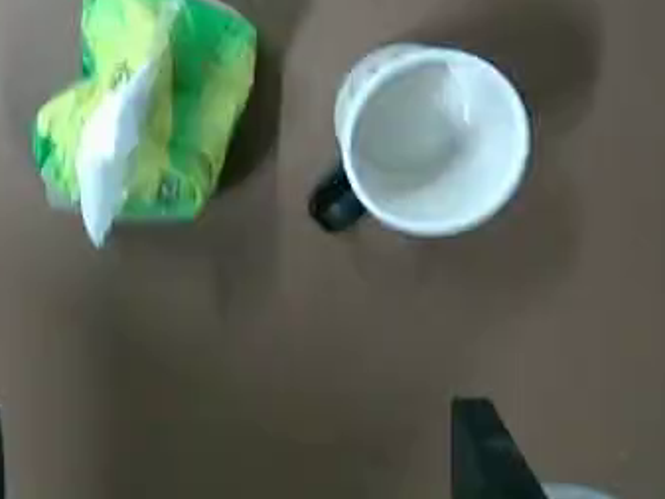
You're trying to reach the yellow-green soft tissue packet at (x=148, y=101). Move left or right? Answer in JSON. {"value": "left"}
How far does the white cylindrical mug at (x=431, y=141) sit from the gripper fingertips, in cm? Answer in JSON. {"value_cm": 33.9}
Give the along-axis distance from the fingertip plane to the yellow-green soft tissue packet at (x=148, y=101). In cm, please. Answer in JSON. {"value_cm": 24.2}
